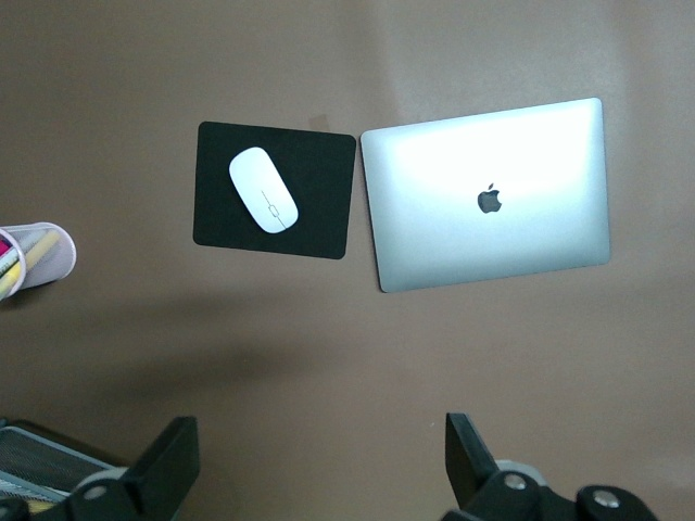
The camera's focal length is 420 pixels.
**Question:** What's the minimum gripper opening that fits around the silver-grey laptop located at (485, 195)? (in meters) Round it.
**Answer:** It's about 0.21 meters across.

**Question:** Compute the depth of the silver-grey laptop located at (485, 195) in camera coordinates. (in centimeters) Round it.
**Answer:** Around 54 centimeters.

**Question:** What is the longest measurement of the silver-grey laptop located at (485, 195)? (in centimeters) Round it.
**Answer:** Looks like 30 centimeters.

